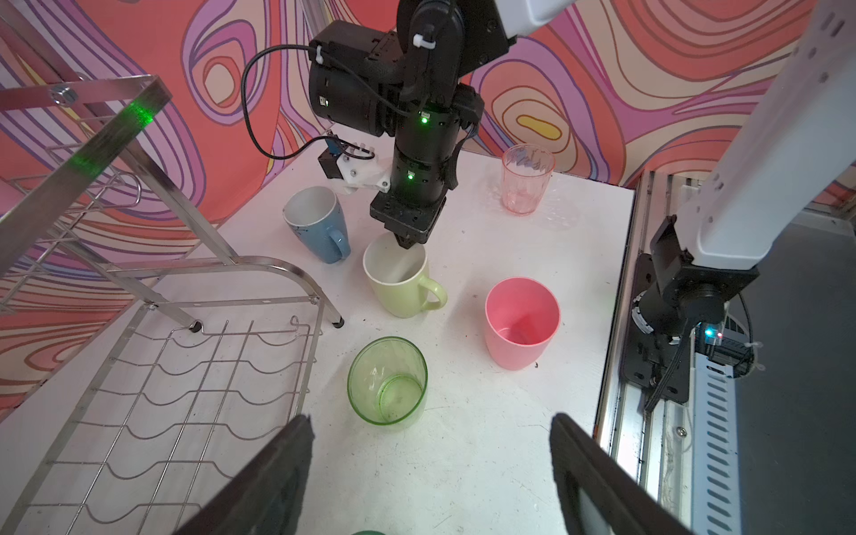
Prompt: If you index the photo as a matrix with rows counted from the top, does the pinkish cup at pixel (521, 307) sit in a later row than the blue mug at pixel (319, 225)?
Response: Yes

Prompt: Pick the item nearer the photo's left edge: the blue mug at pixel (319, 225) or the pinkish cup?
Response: The blue mug

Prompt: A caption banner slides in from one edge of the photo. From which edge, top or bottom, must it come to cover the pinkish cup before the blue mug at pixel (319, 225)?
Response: Bottom

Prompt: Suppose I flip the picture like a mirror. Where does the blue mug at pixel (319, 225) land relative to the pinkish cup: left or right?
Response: Right

